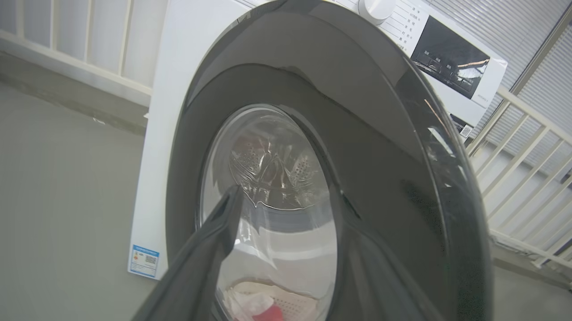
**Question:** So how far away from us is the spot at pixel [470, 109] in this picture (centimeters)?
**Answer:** 42.0 cm.

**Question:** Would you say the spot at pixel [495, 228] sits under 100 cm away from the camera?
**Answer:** No.

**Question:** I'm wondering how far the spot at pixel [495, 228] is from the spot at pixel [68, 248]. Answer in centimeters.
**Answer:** 242.7 cm.

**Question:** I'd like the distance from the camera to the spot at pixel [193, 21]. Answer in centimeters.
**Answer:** 33.5 cm.

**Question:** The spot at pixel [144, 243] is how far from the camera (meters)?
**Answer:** 0.524 m.

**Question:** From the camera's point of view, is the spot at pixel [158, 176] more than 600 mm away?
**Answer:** No.

